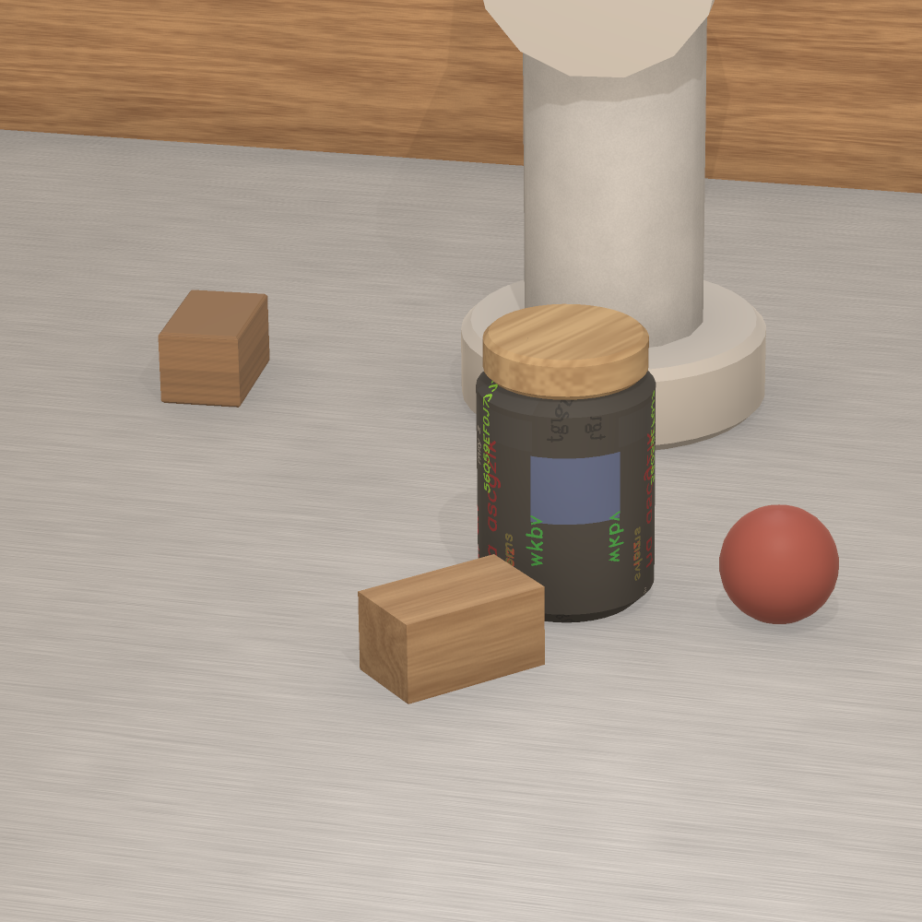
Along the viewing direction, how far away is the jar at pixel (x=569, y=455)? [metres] The depth is 1.34 metres.
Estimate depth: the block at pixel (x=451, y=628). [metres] It's roughly 1.31 metres from the lens.
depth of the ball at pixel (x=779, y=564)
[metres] Approximately 1.34 metres.
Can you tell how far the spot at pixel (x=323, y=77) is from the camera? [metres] 1.85 metres or so.
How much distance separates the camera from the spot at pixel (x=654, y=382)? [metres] The spot at pixel (x=654, y=382) sits about 1.36 metres away.
